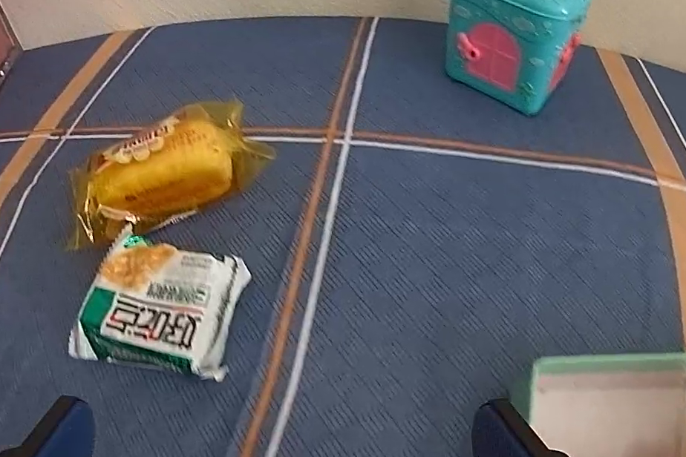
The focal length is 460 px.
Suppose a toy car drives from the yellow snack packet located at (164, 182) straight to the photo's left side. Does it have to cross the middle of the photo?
No

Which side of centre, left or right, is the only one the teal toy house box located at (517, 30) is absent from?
Left

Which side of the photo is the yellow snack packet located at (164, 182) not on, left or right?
Right

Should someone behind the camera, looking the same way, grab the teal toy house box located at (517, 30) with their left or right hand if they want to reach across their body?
Left

